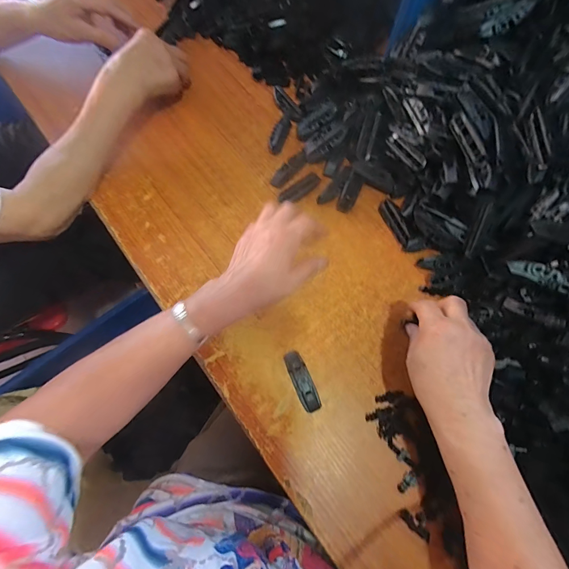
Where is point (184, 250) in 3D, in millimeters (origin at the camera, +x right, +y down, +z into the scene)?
(-141, -47, 449)

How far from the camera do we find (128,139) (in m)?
0.514

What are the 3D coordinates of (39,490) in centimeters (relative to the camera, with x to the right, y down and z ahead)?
(-17.4, 14.7, 22.8)

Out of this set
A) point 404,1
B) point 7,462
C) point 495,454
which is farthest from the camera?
point 404,1

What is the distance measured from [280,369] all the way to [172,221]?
0.858ft

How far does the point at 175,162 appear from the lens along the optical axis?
19.67 inches

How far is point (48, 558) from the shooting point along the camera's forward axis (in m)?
0.216

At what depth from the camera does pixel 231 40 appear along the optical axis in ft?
1.860

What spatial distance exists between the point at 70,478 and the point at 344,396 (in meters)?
0.282

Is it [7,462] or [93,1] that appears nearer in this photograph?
[7,462]

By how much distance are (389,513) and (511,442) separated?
14.8 cm

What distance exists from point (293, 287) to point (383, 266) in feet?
0.547

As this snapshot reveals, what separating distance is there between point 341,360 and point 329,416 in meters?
0.068

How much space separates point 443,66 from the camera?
42.5cm

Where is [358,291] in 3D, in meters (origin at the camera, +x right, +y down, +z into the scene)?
(0.100, 0.009, 0.434)

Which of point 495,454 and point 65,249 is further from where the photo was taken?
point 65,249

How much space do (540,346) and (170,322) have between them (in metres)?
0.379

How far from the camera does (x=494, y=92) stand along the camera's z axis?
0.403 meters

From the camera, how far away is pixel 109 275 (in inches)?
25.15

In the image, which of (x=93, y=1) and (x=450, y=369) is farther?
(x=93, y=1)

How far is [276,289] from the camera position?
0.336m

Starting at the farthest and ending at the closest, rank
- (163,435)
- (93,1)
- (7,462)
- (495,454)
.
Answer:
(163,435) → (93,1) → (495,454) → (7,462)

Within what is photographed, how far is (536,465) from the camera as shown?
1.005ft
